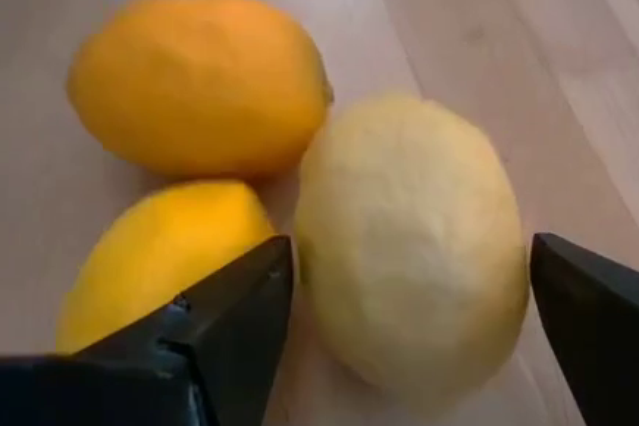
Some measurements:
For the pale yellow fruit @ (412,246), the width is 4.8 centimeters.
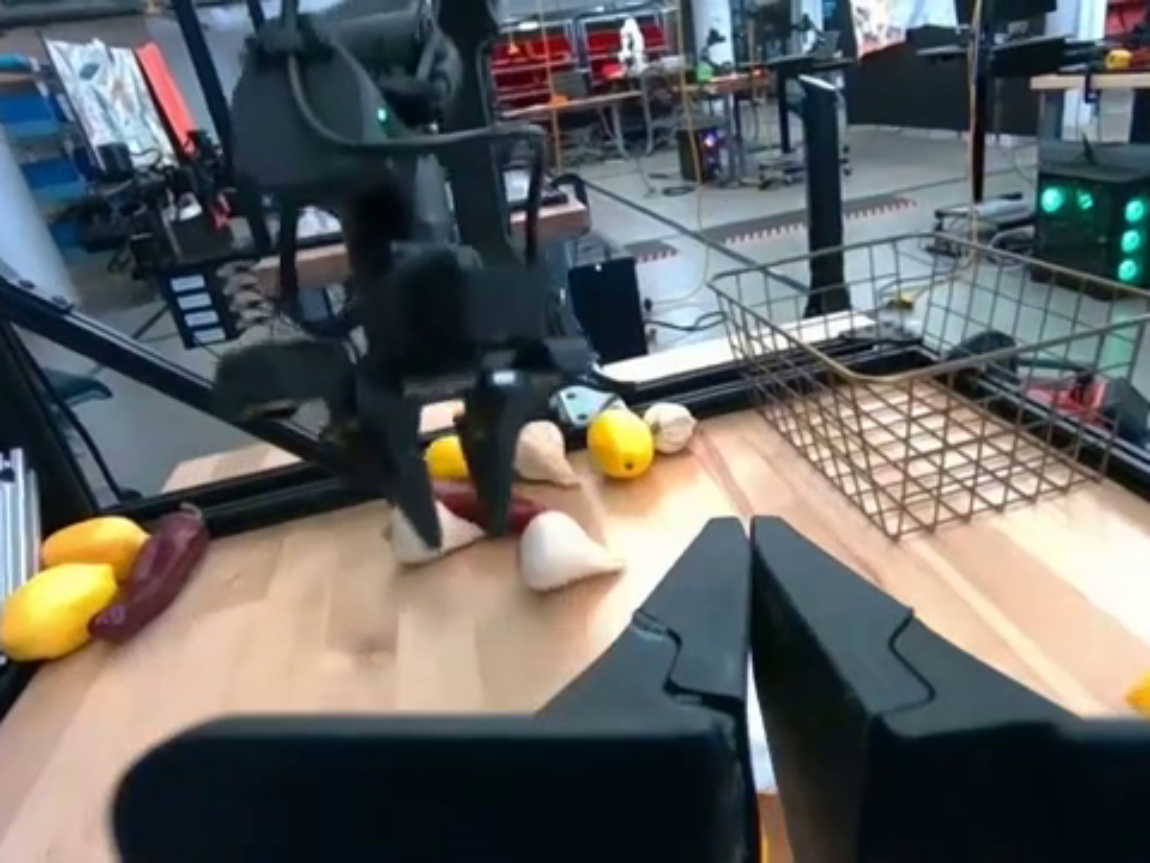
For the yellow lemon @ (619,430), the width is 5.2 centimeters.
